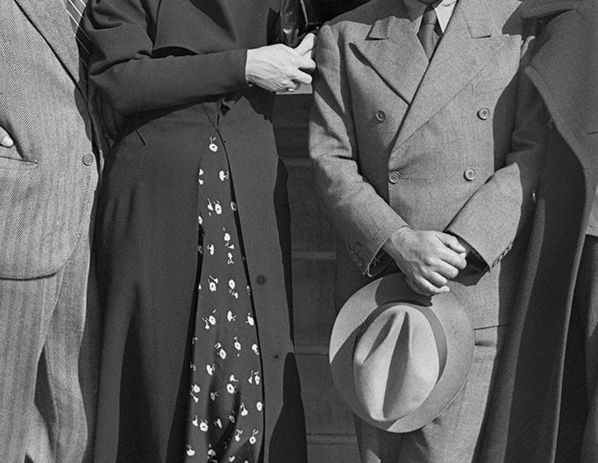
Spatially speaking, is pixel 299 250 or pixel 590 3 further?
pixel 299 250

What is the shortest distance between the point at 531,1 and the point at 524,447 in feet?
2.56

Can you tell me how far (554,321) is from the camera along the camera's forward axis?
2618 mm

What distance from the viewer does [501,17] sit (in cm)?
263

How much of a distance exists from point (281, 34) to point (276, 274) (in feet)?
1.41

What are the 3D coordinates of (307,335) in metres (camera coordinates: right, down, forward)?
(0.02, 0.21, 3.09)

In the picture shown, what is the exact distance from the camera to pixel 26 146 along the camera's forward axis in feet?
9.02

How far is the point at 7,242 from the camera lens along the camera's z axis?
2.75m

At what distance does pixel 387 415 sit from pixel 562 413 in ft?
1.21

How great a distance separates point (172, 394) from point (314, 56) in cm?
65

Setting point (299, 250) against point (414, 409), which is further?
point (299, 250)

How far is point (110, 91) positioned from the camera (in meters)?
2.66

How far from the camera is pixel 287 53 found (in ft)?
8.80

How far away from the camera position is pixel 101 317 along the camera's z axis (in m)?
2.84

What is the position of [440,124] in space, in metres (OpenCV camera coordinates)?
(0.24, -0.18, 2.59)

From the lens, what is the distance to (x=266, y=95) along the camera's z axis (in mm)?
2786

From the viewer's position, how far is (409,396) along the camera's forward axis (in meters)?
2.55

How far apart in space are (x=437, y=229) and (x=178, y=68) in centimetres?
52

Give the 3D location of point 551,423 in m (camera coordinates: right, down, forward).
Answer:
(0.44, 0.33, 2.64)

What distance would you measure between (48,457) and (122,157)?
0.59 metres
